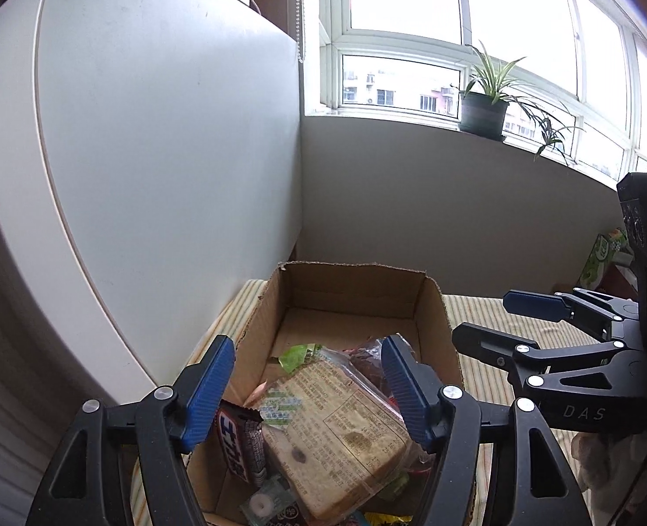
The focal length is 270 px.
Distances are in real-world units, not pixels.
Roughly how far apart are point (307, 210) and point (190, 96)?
55.5cm

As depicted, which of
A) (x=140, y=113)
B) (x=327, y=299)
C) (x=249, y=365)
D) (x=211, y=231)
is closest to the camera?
(x=140, y=113)

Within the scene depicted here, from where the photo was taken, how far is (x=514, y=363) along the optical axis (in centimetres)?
9.4

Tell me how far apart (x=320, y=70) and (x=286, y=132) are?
834 millimetres

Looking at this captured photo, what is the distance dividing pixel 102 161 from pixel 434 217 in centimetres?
73.2

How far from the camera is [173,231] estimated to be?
8.01 inches

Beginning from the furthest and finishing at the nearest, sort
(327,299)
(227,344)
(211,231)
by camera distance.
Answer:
1. (327,299)
2. (211,231)
3. (227,344)

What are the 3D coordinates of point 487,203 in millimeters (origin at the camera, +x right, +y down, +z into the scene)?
(465, -167, 647)

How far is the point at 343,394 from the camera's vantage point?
16.0cm

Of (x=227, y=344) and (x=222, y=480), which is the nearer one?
(x=227, y=344)

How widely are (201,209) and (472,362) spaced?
0.33 meters

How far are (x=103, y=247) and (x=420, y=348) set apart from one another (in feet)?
0.95

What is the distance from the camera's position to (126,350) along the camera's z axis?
142 mm

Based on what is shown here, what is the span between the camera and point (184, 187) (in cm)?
21.3

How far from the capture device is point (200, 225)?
248mm

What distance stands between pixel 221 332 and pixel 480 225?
2.370ft

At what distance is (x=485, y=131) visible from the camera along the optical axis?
0.56 m

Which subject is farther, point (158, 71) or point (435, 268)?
point (435, 268)

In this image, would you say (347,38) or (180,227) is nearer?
(180,227)

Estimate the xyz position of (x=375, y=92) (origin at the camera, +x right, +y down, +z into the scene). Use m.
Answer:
(0.279, -0.875, 1.170)

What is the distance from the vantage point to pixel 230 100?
264mm

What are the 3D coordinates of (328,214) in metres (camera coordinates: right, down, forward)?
(0.014, -0.132, 0.736)

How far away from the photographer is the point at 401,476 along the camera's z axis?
0.410 feet
